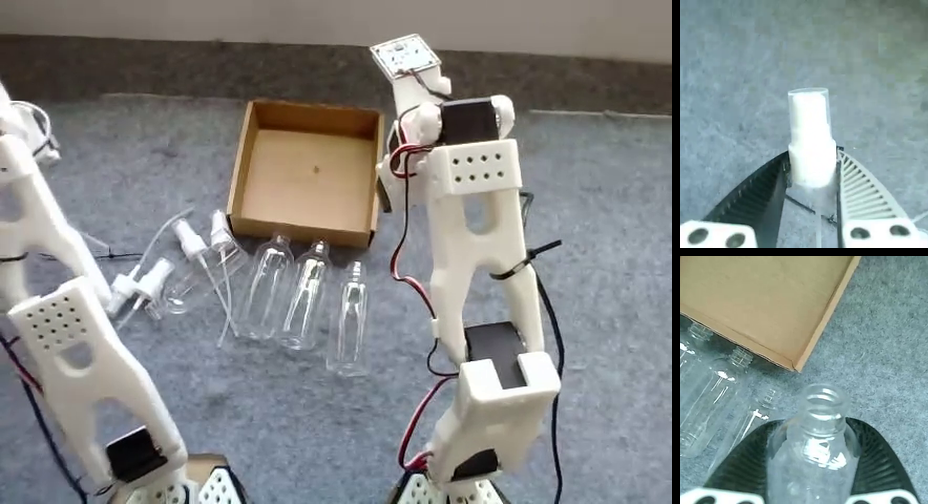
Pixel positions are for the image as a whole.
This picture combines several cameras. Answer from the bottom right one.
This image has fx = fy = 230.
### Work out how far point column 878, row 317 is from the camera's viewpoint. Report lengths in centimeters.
Its depth is about 23.0 cm.

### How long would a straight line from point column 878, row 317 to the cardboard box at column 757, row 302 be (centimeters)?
12.0 cm

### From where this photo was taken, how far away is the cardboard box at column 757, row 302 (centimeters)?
Approximately 23.3 cm.

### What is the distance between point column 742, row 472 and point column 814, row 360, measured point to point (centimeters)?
~16.6 cm

